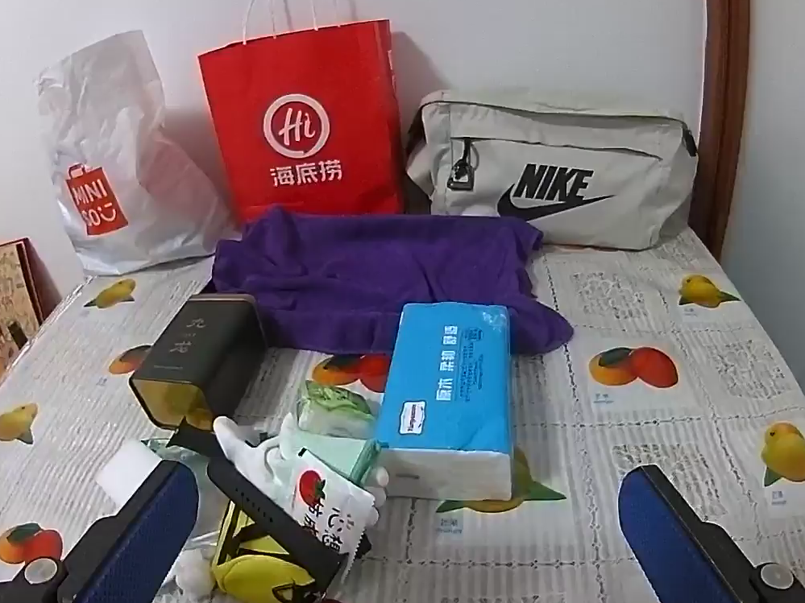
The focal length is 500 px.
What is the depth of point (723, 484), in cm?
30.1
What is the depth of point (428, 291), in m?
0.51
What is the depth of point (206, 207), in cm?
62.9
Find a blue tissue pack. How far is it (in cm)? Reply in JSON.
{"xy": [446, 406], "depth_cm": 32.0}
